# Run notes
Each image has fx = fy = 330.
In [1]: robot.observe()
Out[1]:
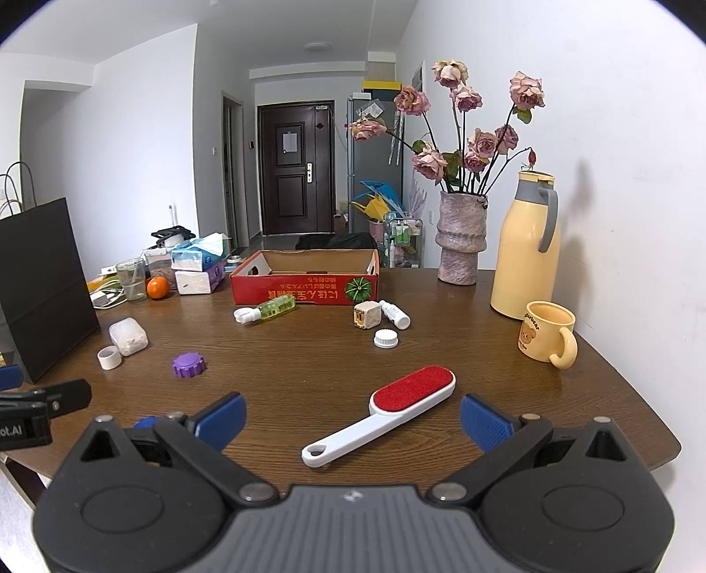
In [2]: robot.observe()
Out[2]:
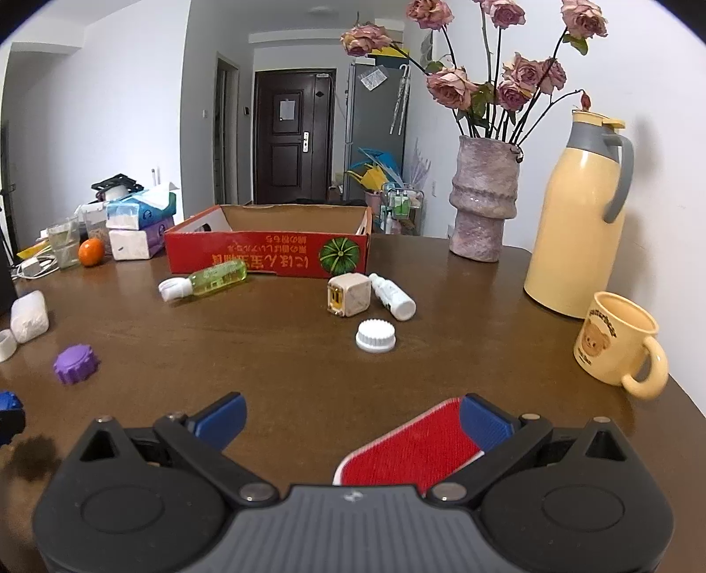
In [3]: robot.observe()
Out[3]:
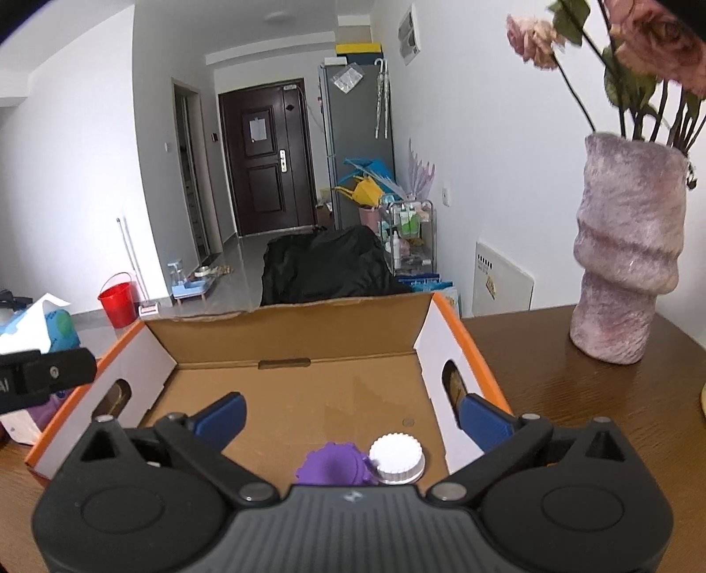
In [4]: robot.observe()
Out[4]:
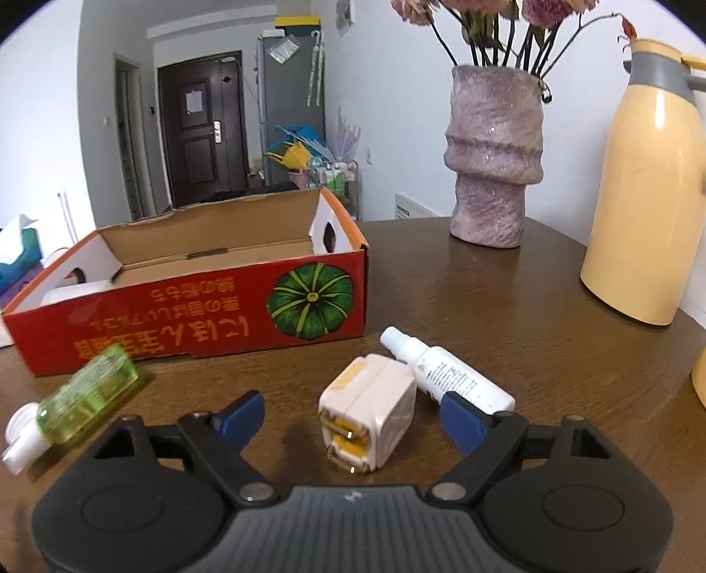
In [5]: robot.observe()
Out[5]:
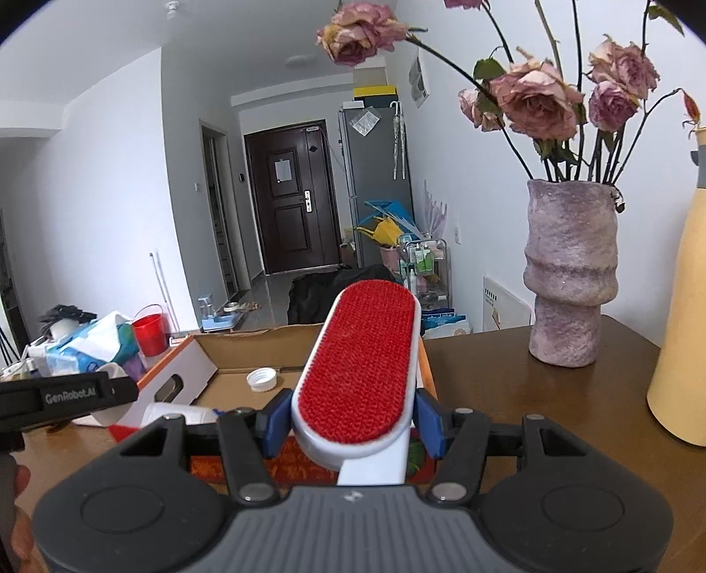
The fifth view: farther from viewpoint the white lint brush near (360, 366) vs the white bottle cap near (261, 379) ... The white bottle cap.
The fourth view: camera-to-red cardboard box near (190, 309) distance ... 0.20 meters.
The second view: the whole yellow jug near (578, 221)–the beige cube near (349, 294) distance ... 0.34 meters.
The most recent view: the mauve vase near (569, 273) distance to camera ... 0.33 meters.
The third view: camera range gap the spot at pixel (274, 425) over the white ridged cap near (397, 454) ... 0.06 meters.
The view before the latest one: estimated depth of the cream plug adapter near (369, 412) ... 0.14 meters.
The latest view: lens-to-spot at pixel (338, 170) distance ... 4.33 meters.
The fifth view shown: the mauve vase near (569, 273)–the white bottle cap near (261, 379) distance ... 0.42 meters.
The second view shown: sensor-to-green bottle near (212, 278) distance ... 0.43 meters.
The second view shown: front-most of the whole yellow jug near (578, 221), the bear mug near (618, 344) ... The bear mug.
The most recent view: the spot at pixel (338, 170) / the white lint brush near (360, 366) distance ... 4.70 meters.
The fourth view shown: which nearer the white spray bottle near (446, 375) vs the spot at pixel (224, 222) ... The white spray bottle near (446, 375).
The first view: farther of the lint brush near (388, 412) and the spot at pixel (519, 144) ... The spot at pixel (519, 144).
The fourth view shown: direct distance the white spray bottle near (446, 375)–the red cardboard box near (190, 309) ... 0.17 meters.
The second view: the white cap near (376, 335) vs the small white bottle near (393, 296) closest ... The white cap.
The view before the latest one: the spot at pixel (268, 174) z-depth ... 2.66 meters.
